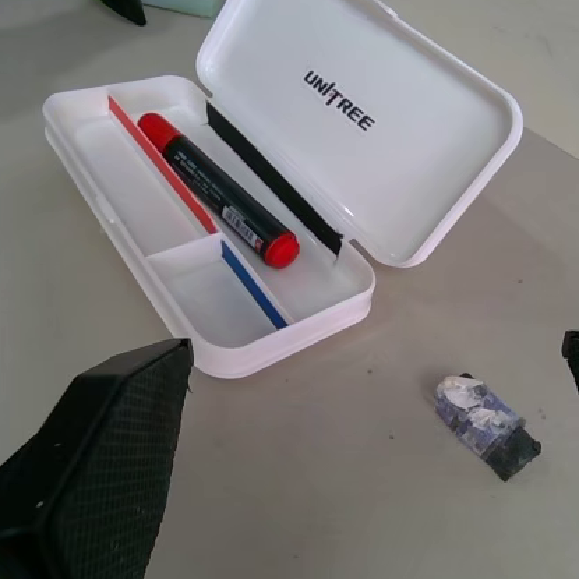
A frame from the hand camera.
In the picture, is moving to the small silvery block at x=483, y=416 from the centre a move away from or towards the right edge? Towards.
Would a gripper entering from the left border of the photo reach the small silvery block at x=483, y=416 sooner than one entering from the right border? No.
